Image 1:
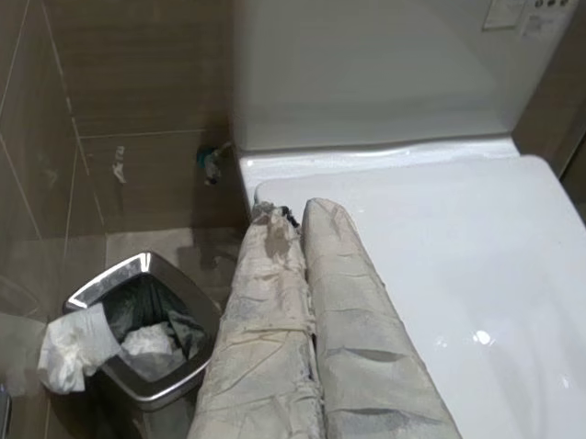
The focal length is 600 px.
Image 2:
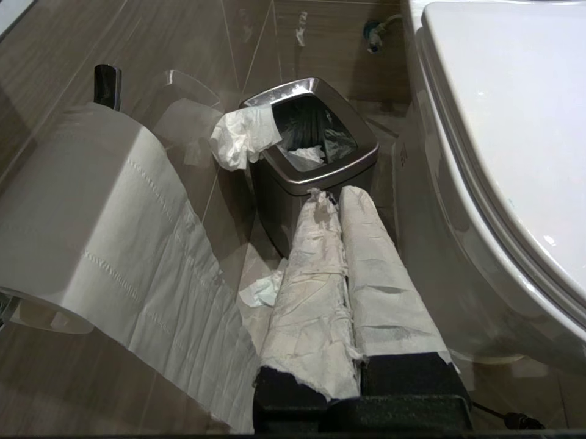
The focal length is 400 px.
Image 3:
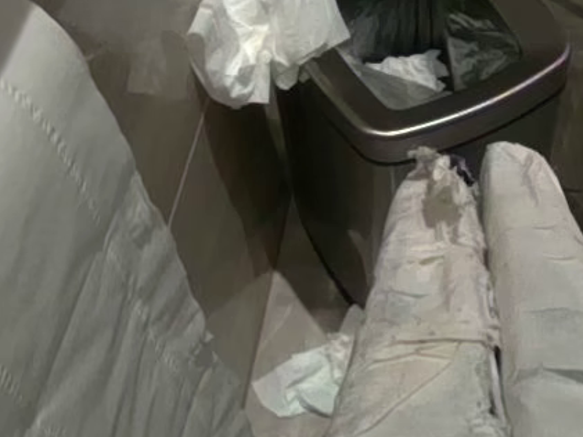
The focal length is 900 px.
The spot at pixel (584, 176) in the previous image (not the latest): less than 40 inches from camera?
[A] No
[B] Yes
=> [B]
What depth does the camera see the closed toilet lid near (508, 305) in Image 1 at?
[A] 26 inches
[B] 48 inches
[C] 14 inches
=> [A]
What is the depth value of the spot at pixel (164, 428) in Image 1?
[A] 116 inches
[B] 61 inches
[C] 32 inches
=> [C]
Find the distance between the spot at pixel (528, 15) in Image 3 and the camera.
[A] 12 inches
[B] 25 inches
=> [B]
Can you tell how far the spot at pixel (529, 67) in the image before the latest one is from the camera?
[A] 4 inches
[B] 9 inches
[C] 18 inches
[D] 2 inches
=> [C]
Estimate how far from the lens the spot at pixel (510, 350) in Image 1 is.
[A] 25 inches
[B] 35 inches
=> [A]
